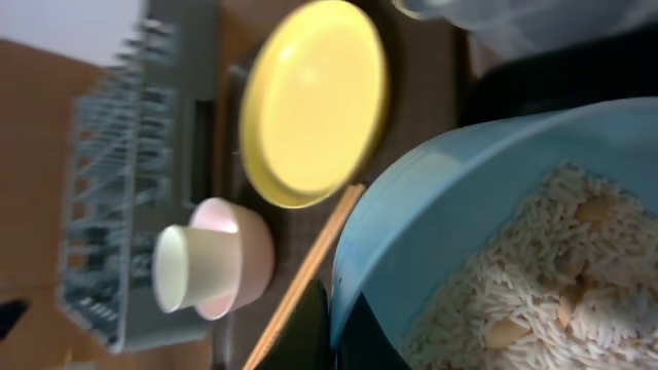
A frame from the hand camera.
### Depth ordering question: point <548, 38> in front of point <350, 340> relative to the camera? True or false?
False

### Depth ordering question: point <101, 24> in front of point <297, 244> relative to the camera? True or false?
False

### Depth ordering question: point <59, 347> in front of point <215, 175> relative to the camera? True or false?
False

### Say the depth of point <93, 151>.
65.6cm

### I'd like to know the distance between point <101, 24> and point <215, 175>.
55.9cm

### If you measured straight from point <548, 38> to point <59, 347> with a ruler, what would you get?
115.4cm

